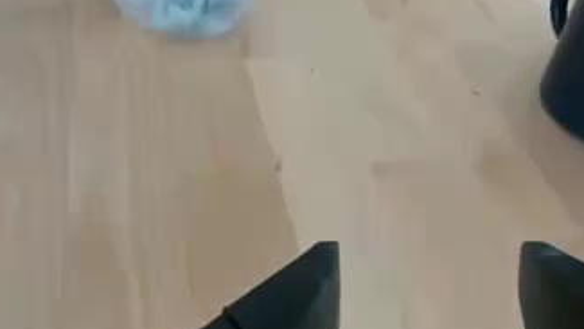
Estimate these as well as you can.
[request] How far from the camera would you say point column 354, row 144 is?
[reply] 300 mm
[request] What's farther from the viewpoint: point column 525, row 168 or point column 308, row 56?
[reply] point column 308, row 56
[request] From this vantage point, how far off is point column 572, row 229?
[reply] 268 mm
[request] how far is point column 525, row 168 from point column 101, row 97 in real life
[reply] 224 mm
